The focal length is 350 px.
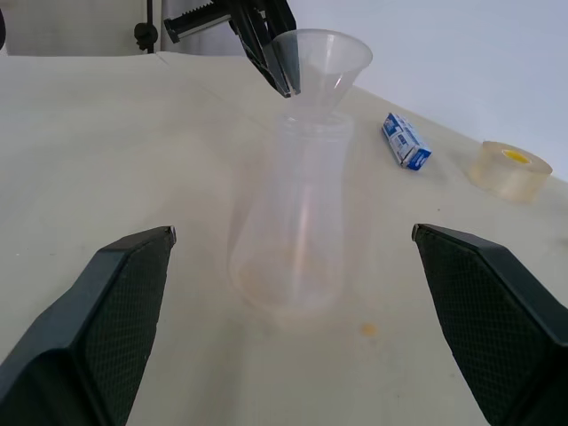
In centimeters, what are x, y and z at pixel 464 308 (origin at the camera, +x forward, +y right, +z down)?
(7.6, 4.0, 2.1)

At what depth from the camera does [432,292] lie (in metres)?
0.092

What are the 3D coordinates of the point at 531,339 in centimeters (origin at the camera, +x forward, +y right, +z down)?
(5.8, 4.2, 2.1)

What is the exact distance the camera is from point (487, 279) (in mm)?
69

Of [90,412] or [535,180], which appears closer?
[90,412]

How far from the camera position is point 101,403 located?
0.060 m

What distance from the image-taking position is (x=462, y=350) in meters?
0.076

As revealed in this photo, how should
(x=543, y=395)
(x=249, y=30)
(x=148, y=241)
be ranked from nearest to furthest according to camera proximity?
(x=543, y=395), (x=148, y=241), (x=249, y=30)

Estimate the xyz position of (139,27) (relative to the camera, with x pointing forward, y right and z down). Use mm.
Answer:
(912, -370, -489)

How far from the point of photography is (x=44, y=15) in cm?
94.4

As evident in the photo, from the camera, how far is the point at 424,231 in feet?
0.322

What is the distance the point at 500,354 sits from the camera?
65 mm

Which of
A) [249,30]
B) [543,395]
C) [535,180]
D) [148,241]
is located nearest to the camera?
[543,395]

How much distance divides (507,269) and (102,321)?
3.00 inches

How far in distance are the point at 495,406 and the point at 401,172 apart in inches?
17.88

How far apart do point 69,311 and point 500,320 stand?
7.7 cm

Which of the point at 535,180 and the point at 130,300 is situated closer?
the point at 130,300

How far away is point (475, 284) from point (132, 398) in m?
0.074

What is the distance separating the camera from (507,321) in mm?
63

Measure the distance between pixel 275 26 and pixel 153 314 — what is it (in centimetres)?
21.0

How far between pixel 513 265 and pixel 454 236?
1.7 cm

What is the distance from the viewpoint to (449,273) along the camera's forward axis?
0.271ft

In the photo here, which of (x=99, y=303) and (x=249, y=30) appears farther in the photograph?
(x=249, y=30)
